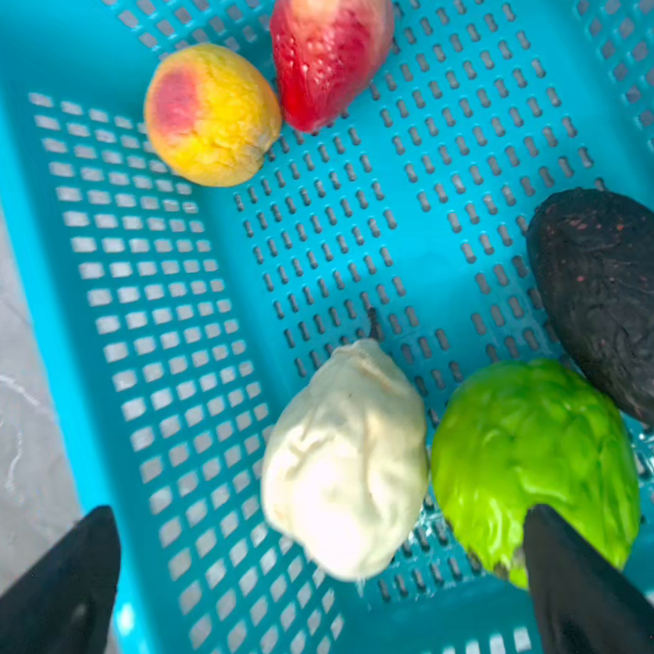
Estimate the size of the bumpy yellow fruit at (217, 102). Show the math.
Actual size ~ 5.8 cm
Edges: (177, 172), (243, 58)
Size in the image = sqrt((243 - 177)**2 + (172 - 58)**2) = 132 px
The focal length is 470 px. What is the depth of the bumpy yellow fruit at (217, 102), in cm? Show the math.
Depth = focal length * actual size / size in the image = 470 * 5.8 / 132 = 20.7 cm
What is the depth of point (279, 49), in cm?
21.2
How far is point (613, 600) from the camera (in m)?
0.07
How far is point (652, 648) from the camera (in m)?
0.06
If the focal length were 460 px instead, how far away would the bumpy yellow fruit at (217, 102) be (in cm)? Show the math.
Depth = focal length * actual size / size in the image = 460 * 5.8 / 132 = 20.2 cm
